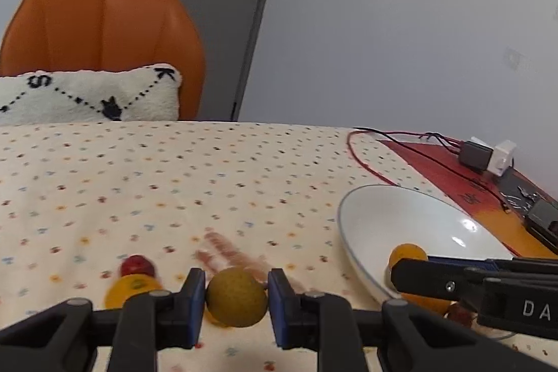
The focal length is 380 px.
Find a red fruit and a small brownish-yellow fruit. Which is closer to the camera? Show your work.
Red fruit: at (137, 264), depth ≈ 23.9 cm
Small brownish-yellow fruit: at (236, 296), depth ≈ 13.4 cm
Depths: 13.4 < 23.9
Closer to the camera: small brownish-yellow fruit
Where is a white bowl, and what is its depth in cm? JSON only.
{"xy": [376, 216], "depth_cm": 35.7}
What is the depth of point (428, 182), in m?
0.51
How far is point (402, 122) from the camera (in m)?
1.14
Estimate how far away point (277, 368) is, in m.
0.21
